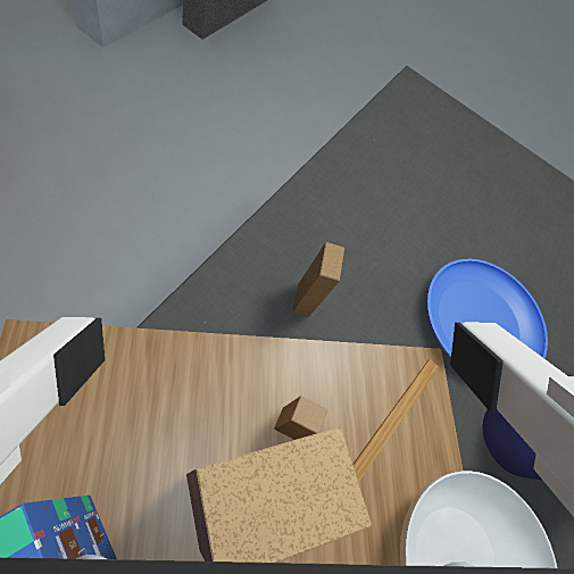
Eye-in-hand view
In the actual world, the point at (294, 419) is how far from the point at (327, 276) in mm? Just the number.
115
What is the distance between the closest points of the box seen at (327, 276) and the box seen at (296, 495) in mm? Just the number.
121
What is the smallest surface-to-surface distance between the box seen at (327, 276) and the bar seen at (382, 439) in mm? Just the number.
117
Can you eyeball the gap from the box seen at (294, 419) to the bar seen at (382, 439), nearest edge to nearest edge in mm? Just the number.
48
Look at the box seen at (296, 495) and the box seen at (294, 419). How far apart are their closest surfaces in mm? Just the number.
6
